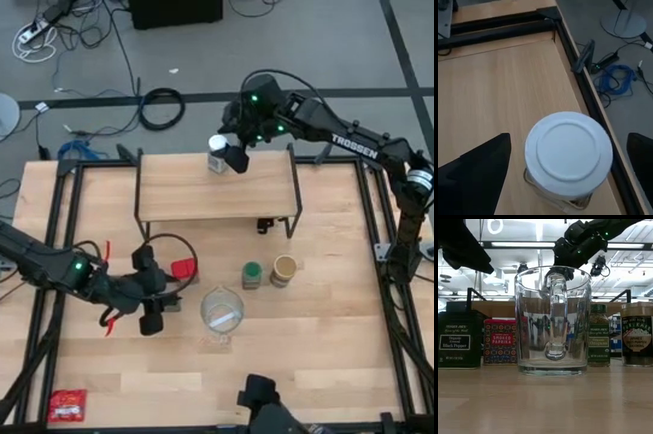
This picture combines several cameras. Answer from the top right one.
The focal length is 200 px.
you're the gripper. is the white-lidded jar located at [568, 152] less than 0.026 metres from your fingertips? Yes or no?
Yes.
